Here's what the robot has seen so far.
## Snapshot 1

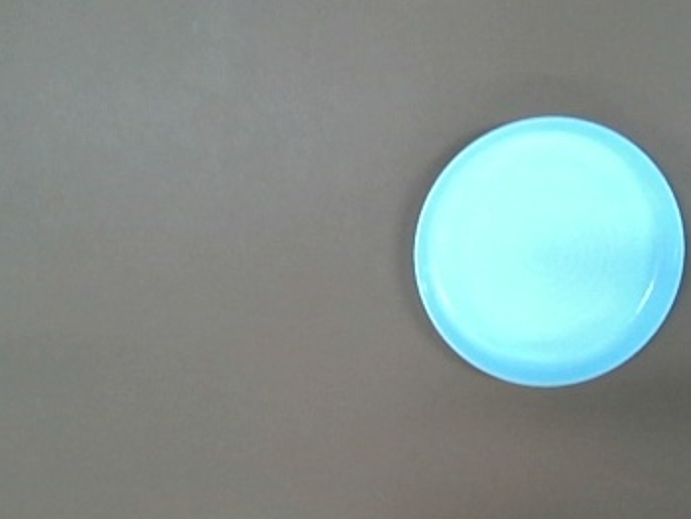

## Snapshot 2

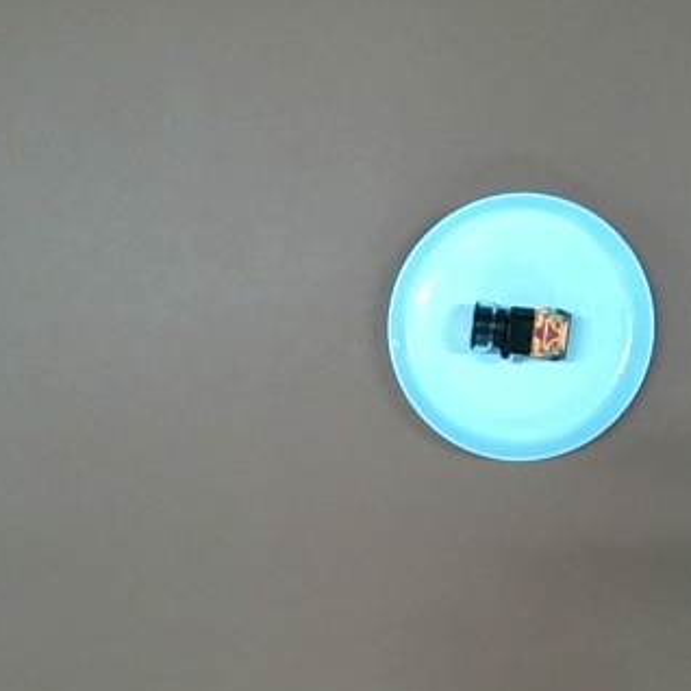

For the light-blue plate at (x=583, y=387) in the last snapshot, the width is 19 centimetres.
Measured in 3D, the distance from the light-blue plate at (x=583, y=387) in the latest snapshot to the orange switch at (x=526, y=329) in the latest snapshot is 6 centimetres.
